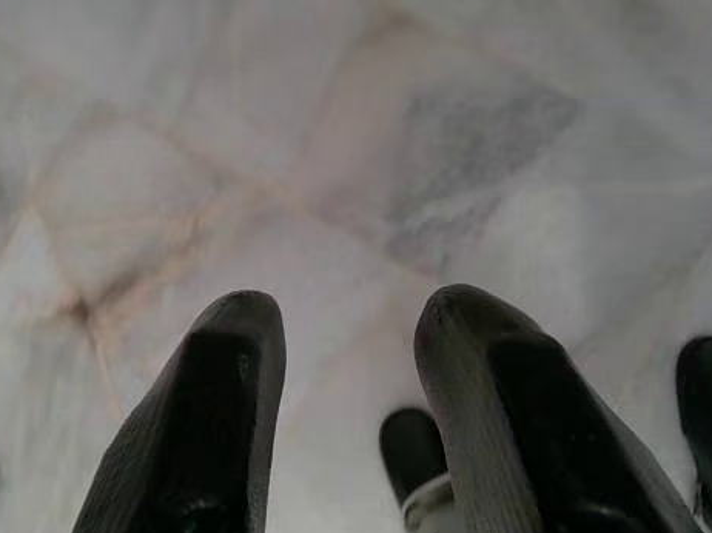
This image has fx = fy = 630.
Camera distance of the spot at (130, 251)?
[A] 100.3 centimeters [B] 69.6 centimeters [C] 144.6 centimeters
B
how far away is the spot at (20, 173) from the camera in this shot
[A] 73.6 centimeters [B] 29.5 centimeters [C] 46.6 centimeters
A
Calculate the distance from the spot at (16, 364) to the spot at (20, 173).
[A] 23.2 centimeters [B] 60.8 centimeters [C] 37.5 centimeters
A
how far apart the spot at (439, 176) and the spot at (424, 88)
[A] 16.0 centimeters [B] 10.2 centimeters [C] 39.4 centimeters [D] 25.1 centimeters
B
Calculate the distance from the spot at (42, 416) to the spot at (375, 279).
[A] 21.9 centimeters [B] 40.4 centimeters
B
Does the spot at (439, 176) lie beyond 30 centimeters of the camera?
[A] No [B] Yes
B
